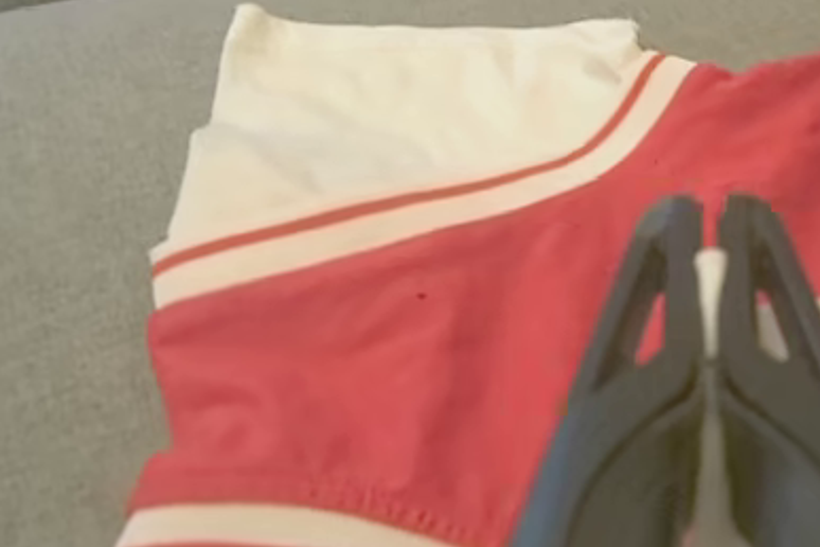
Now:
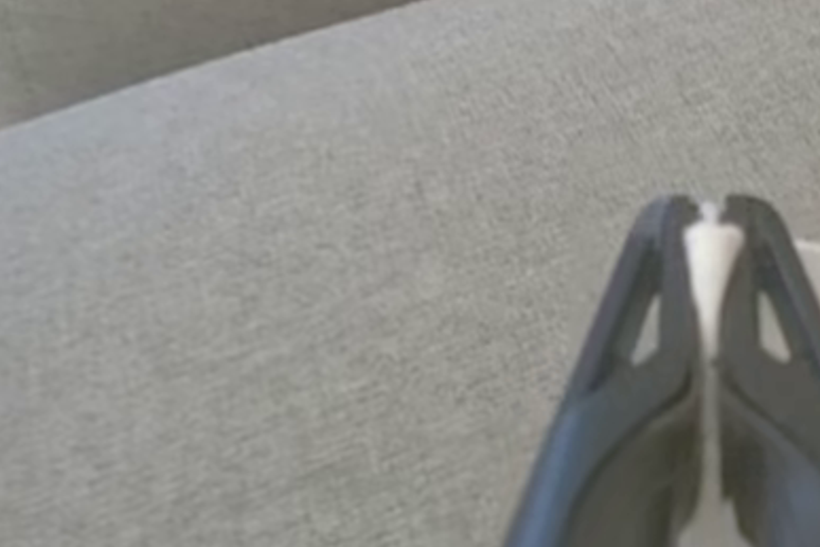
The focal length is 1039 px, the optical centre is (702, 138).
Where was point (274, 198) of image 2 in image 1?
[203, 20]
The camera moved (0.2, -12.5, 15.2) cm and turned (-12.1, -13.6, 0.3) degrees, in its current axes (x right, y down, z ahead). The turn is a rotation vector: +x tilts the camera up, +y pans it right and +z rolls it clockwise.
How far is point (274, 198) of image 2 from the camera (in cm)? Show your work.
Match in image 1: (203, 20)
Lens distortion: small
With the camera's turn undone = (203, 20) rotated by (12.1, 13.6, -0.3) degrees = (465, -191)
Shift in y = -191 - 198 = -389 px
Pixels from centre = -191 - 138 = -329 px
Depth = (focal length * move down - pixels from centre * move ahead) / shift = (1039 * (-12.5) - (-329) * 15.2) / (-389) = (-12987.5 - (-5000.8)) / (-389) = -7986.7 / (-389) = 20.5 cm
